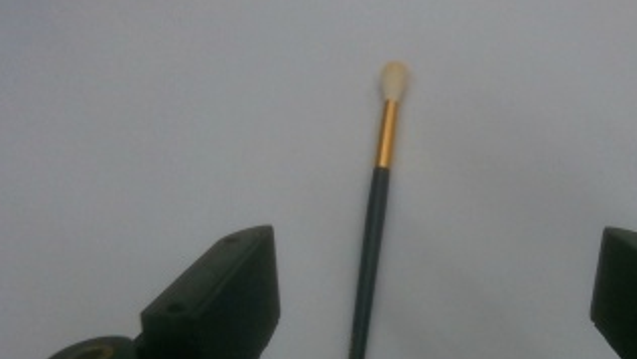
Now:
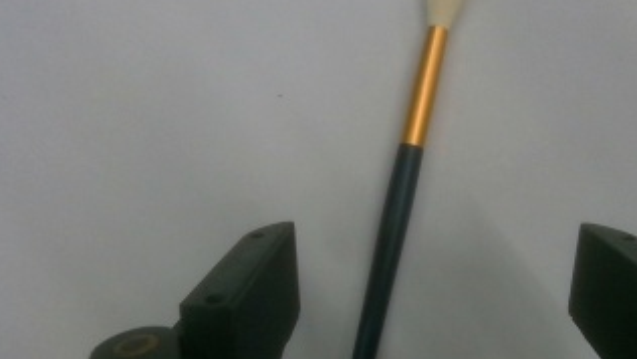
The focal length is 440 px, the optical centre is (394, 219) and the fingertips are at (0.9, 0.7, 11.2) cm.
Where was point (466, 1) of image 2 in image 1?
[408, 85]
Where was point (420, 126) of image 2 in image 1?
[386, 156]
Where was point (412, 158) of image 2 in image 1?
[382, 177]
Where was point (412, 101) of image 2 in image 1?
[379, 142]
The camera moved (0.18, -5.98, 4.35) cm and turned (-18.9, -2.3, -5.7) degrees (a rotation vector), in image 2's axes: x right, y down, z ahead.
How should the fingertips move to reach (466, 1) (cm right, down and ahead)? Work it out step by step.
Same point in image 1: (408, 85)
Lens distortion: small
Without the rotation = (408, 85) rotated by (18.9, 2.3, 5.7) degrees = (454, -96)
Shift in y = -96 - 1 = -97 px
Pixels from centre = -96 - 219 = -315 px
Depth = (focal length * move down - pixels from centre * move ahead) / shift = (440 * (-5.98) - (-315) * 4.35) / (-97) = (-2631.2 - (-1370.25)) / (-97) = -1260.95 / (-97) = 13.0 cm
Right of the camera = (x - centre x) * depth / focal length = (466 - 394) * 13.0 / 440 = 2.1 cm
Down from the camera = (y - centre y) * depth / focal length = (1 - 219) * 13.0 / 440 = -6.4 cm
From the fingertips = (right, down, depth) - fingertips = (2.1, -6.4, 13.0) - (0.9, 0.7, 11.2) = (1.2, -7.1, 1.8) cm
Would the fingertips close on that exact spot? no
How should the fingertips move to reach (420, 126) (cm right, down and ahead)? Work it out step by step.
Same point in image 1: (386, 156)
Lens distortion: small
Without the rotation = (386, 156) rotated by (18.9, 2.3, 5.7) degrees = (419, -5)
Shift in y = -5 - 126 = -131 px
Pixels from centre = -5 - 219 = -224 px
Depth = (focal length * move down - pixels from centre * move ahead) / shift = (440 * (-5.98) - (-224) * 4.35) / (-131) = (-2631.2 - (-974.4)) / (-131) = -1656.8 / (-131) = 12.6 cm
Right of the camera = (x - centre x) * depth / focal length = (420 - 394) * 12.6 / 440 = 0.7 cm
Down from the camera = (y - centre y) * depth / focal length = (126 - 219) * 12.6 / 440 = -2.7 cm
From the fingertips = (right, down, depth) - fingertips = (0.7, -2.7, 12.6) - (0.9, 0.7, 11.2) = (-0.2, -3.4, 1.4) cm
Would the fingertips close on that exact spot? no
